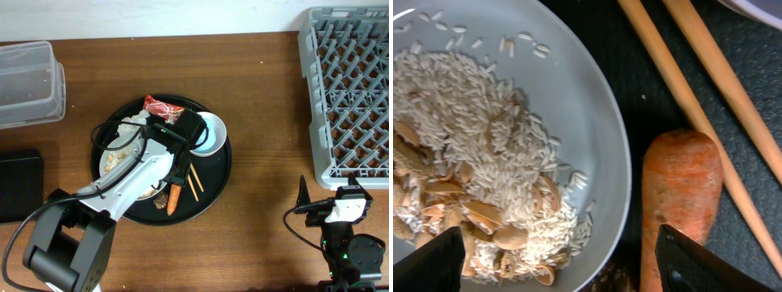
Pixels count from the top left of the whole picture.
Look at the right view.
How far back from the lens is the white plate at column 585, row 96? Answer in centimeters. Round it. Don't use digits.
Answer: Twelve centimetres.
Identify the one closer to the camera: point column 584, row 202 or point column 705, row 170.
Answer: Point column 705, row 170.
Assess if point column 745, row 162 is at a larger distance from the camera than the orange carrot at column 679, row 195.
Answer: Yes.
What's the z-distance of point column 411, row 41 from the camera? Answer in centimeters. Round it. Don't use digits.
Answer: Thirteen centimetres.
